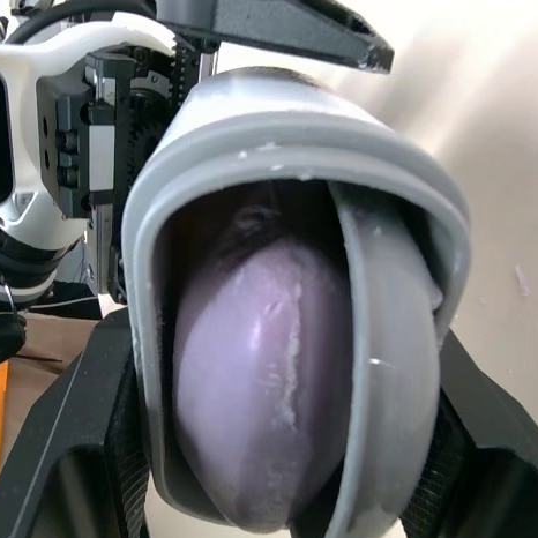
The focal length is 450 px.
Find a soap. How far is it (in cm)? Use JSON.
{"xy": [261, 380], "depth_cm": 5.4}
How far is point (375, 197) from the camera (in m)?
0.058
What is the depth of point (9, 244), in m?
0.247
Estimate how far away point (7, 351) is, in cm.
30.9
